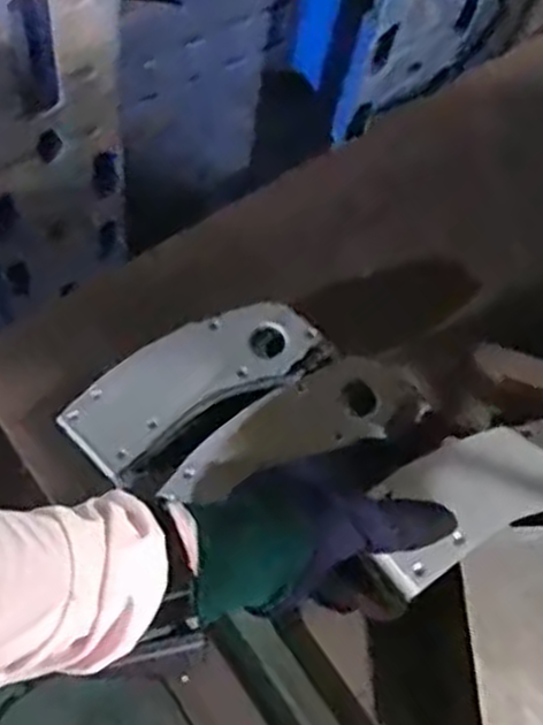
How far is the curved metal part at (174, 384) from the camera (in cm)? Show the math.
Opposite edges: (82, 453), (294, 312)
Actual size ≈ 17.2 cm
Size in pixels = sqrt((294 - 82)^2 + (453 - 312)^2) = 255 px
Focal length ≈ 920 px
Depth = focal length * actual size / size in pixels = 920 * 17.2 / 255 = 62.1 cm
